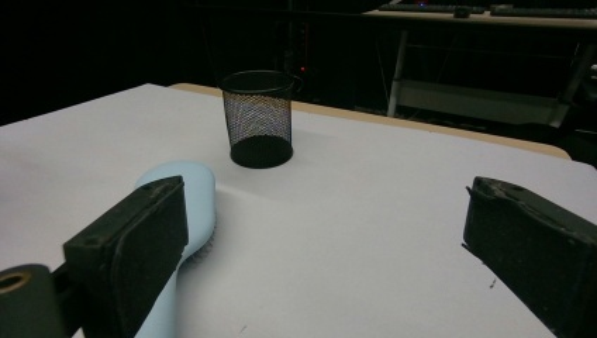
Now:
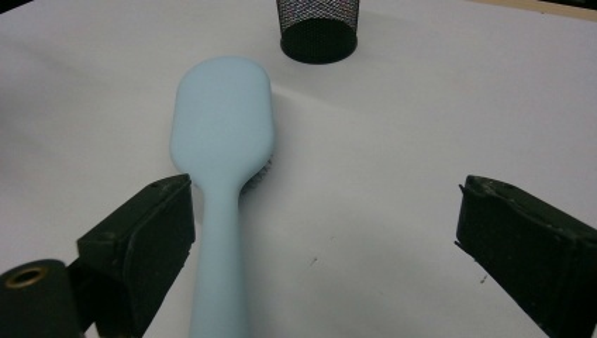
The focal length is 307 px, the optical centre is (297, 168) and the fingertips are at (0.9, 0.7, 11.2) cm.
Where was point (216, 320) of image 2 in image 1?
out of view
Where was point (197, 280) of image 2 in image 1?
out of view
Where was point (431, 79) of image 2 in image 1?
[351, 177]
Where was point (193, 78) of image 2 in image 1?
[149, 175]
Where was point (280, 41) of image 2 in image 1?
[230, 152]
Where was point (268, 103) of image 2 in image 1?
[212, 195]
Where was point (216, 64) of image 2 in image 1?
[170, 165]
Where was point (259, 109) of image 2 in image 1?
[203, 198]
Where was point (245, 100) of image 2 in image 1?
[191, 192]
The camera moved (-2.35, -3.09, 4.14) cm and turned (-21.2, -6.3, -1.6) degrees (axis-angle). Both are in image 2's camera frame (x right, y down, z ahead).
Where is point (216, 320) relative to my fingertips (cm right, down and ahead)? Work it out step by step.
Match in image 1: out of view, so can't triangulate
Depth ≈ 14.1 cm
Right of the camera = (x − centre x) × depth ÷ focal length = (216 − 297) × 14.1 ÷ 307 = -3.7 cm
Down from the camera = (y − centre y) × depth ÷ focal length = (320 − 168) × 14.1 ÷ 307 = 7.0 cm
From the fingertips = (right, down, depth) − fingertips = (-3.7, 7.0, 14.1) − (0.9, 0.7, 11.2) = (-4.6, 6.3, 2.9) cm
Between the fingers? no
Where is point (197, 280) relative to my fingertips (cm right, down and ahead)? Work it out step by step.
Match in image 1: out of view, so can't triangulate
Depth ≈ 15.6 cm
Right of the camera = (x − centre x) × depth ÷ focal length = (197 − 297) × 15.6 ÷ 307 = -5.1 cm
Down from the camera = (y − centre y) × depth ÷ focal length = (280 − 168) × 15.6 ÷ 307 = 5.7 cm
From the fingertips = (right, down, depth) − fingertips = (-5.1, 5.7, 15.6) − (0.9, 0.7, 11.2) = (-6.0, 5.0, 4.4) cm
Between the fingers? no
